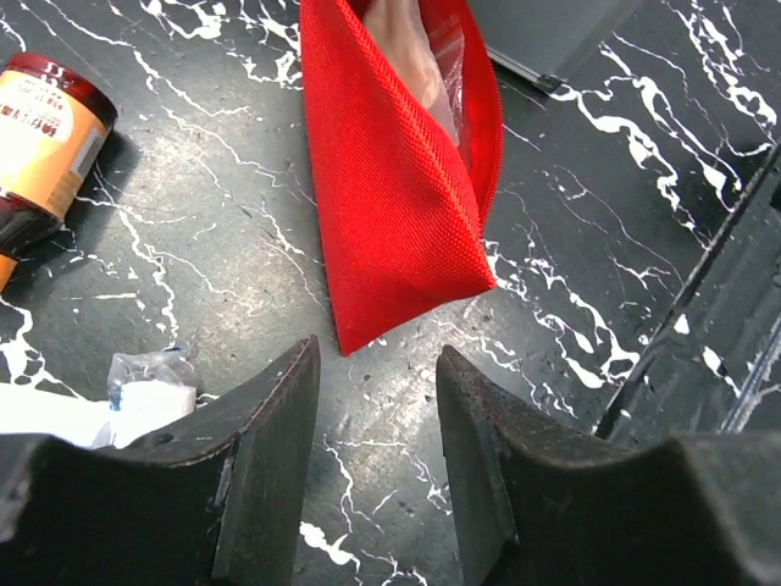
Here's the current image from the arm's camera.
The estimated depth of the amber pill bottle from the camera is 7.8 inches.
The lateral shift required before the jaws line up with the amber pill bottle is 5.3 inches left.
